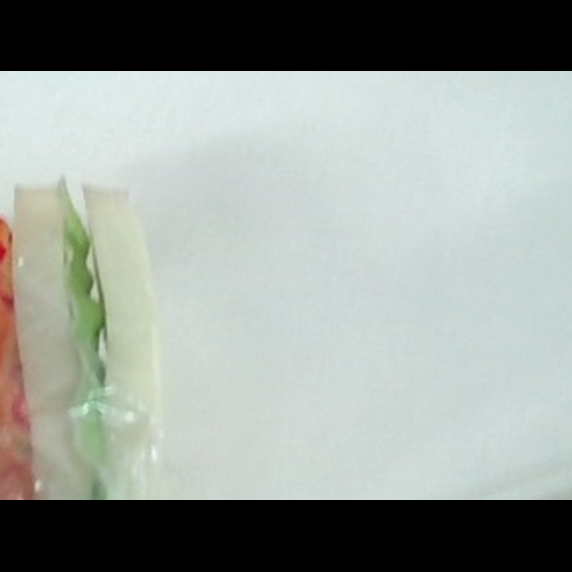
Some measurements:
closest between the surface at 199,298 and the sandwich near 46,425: The sandwich near 46,425.
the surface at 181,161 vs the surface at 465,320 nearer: The surface at 181,161.
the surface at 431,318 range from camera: 301mm.
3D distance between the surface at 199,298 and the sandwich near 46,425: 144mm.
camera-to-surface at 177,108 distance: 259mm.
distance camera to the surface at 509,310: 309mm.
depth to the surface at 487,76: 288mm.
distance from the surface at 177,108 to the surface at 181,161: 18mm.
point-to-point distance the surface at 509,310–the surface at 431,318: 31mm.
